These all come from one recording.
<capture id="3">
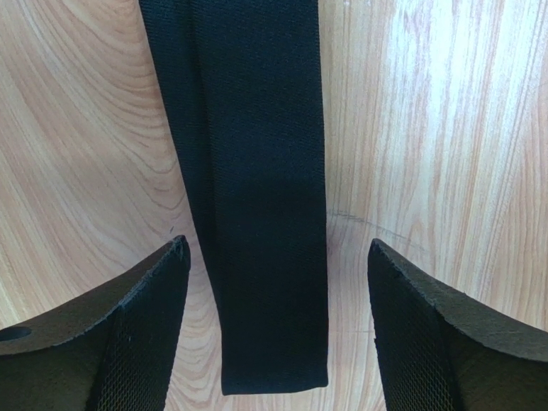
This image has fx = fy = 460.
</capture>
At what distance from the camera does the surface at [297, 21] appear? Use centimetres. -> roughly 12.2 cm
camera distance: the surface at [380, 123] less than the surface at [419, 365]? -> no
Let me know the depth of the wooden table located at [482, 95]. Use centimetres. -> roughly 13.7 cm
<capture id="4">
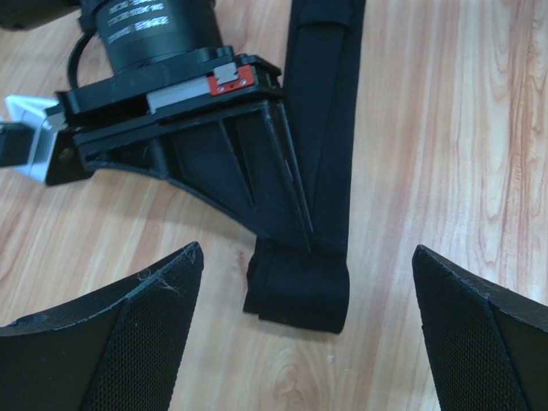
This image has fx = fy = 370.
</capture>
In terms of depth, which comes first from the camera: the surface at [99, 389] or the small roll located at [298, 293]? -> the surface at [99, 389]
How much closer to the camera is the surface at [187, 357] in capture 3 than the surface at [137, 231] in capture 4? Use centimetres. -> 3.8 cm
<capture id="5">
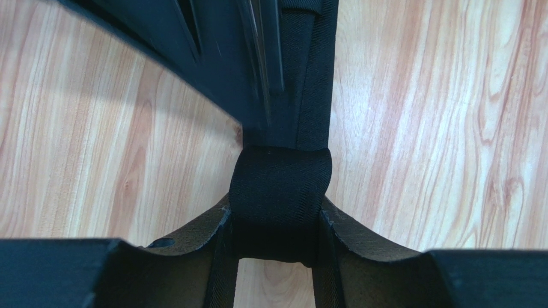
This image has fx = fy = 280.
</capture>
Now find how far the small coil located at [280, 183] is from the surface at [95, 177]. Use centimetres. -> roughly 12.3 cm
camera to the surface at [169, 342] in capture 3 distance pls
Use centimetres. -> roughly 12.2 cm
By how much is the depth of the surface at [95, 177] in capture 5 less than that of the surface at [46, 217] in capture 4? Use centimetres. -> 8.9 cm
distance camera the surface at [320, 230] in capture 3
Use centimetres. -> roughly 15.1 cm
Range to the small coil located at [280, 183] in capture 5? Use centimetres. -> roughly 10.9 cm
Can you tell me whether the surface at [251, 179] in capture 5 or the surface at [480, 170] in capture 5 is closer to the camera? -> the surface at [251, 179] in capture 5
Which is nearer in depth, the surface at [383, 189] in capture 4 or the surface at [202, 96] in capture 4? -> the surface at [202, 96] in capture 4
